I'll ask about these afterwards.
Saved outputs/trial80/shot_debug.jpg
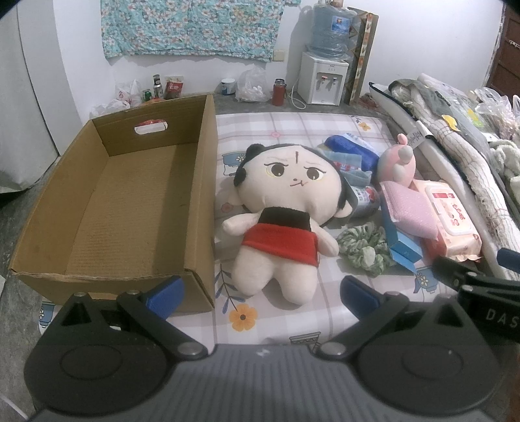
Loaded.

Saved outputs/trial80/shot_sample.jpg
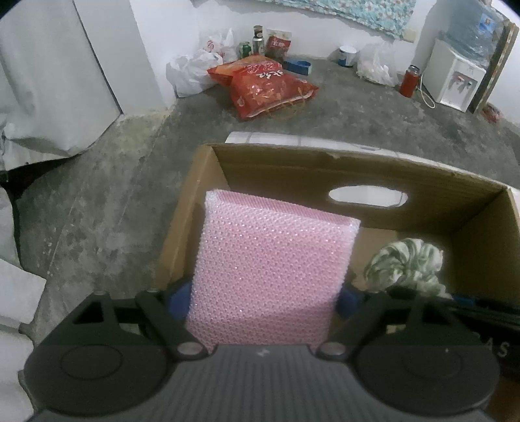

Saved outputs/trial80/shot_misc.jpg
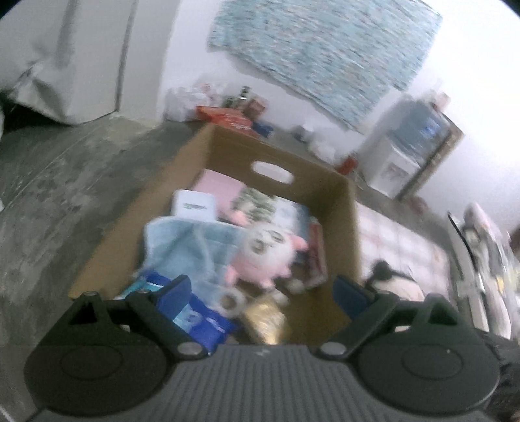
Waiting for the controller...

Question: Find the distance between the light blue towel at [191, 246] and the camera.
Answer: 11.9 inches

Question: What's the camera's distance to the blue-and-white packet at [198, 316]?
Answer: 9.6 inches

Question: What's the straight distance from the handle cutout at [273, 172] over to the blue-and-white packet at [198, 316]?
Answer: 11.9 inches

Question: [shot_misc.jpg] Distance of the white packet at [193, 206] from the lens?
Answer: 13.2 inches

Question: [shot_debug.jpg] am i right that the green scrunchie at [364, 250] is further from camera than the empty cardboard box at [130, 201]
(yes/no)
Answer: No

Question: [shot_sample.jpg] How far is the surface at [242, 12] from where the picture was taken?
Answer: 37.8 inches

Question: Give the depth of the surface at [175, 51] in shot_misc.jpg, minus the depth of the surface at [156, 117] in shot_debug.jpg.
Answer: 21.0 inches

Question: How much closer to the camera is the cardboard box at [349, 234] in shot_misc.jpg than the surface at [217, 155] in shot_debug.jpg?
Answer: 4.9 inches

